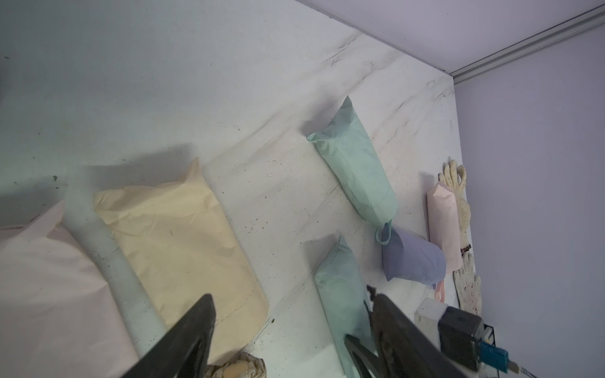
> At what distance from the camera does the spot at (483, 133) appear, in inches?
Estimated at 24.4 inches.
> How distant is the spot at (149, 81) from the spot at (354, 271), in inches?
11.8 inches
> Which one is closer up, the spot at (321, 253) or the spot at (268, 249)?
the spot at (268, 249)
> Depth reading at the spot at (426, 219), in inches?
It's 18.5 inches away.
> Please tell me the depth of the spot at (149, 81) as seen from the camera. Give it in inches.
I'd say 7.7 inches.
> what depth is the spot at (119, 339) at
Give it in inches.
Its depth is about 6.5 inches.
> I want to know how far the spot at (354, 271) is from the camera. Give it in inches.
11.0 inches, roughly.
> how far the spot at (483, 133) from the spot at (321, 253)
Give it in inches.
About 25.5 inches, straight-line.
